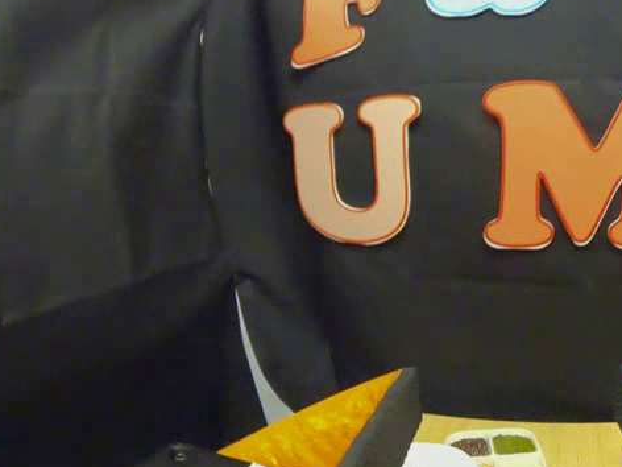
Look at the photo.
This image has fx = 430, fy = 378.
please estimate depth for the point at (x=312, y=284)
Answer: 39.1 in
Estimate the camera's range to the point at (x=376, y=58).
Answer: 30.1 in
Is the point at (x=306, y=45) more distant from the camera than 18 in? Return a boolean.
Answer: true
Where along the depth axis is the point at (x=465, y=207), counting from the camera?
Answer: 27.0 in
How far away does the point at (x=331, y=91) sit from the point where this was shot?
Answer: 33.2 in
Need to know the nearer one: the point at (x=373, y=298) or the point at (x=527, y=173).
Answer: the point at (x=527, y=173)
Judging from the image, how far is the point at (x=527, y=173) from the point at (x=376, y=58)?
Answer: 15.7 in
